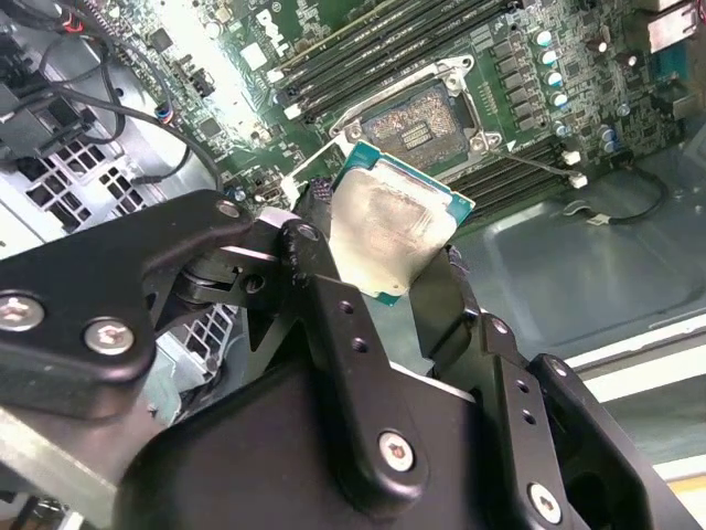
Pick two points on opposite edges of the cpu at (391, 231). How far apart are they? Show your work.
Physical size ~ 4.1 cm
Edge pixels: (331, 198), (433, 255)
Apparent size = sqrt((433 - 331)**2 + (255 - 198)**2) = 117 px
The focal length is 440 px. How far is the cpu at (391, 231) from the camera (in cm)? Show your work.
Depth = focal length * physical size / apparent size = 440 * 4.1 / 117 = 15.4 cm
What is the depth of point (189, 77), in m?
0.281
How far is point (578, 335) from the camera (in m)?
0.230
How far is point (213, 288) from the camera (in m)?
0.101
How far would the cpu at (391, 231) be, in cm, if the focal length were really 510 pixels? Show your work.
Depth = focal length * physical size / apparent size = 510 * 4.1 / 117 = 17.9 cm
